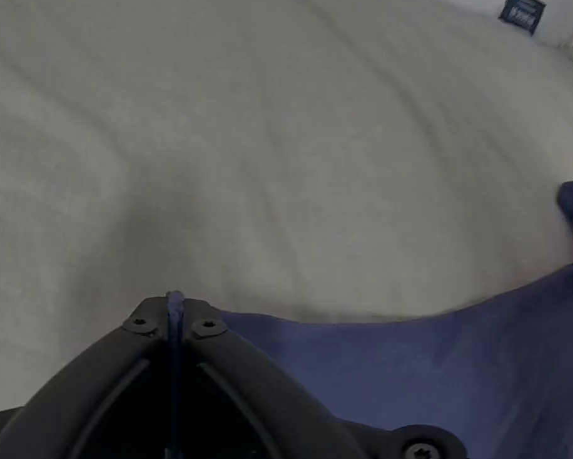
between the surface at <99, 45> and the surface at <21, 66> which is further from camera
Tell me briefly.
The surface at <99, 45> lies farther out.
Tell me the distance from the viewpoint to the surface at <457, 96>. Tell me briefly.
About 40.9 cm.
Tell me the distance between the surface at <331, 133> and the surface at <291, 119>. Tell me briefly.
Just about 3.6 cm.
So how far is the surface at <349, 310> from the surface at <21, 66>? Tell me briefly.
About 31.8 cm, straight-line.
